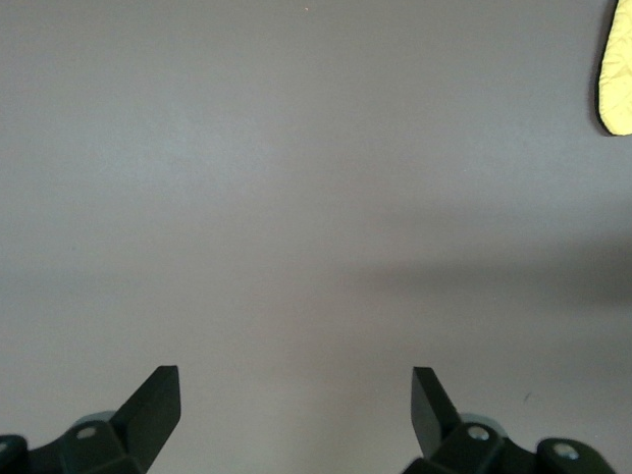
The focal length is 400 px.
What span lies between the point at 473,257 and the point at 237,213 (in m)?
0.364

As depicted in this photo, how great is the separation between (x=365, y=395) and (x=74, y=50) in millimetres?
671

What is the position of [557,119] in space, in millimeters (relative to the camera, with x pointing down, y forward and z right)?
(-171, 569, 351)

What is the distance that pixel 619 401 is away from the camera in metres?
0.632

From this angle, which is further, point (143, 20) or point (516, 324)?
point (516, 324)

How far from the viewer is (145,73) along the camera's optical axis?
56.3 centimetres

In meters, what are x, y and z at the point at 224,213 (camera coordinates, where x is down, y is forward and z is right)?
(-0.035, 0.590, -0.136)

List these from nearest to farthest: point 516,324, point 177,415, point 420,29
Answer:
point 177,415 < point 420,29 < point 516,324

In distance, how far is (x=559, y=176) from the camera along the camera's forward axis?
58.1 cm

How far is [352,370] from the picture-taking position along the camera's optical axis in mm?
626

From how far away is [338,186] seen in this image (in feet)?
1.913

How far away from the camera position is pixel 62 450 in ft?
0.323

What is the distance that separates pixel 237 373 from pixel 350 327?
195 millimetres

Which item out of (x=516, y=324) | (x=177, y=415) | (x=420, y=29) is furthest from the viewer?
(x=516, y=324)

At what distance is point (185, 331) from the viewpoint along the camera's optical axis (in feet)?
2.028

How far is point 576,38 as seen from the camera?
21.77 inches

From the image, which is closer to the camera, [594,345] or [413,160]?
[413,160]

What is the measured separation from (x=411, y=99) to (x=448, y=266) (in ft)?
0.832

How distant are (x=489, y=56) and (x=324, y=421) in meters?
0.610

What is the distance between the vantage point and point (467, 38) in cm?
55.4

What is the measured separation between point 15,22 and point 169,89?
0.739ft

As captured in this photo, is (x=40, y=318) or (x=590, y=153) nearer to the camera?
(x=590, y=153)

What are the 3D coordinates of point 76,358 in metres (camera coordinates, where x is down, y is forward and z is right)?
(0.193, 0.626, -0.381)
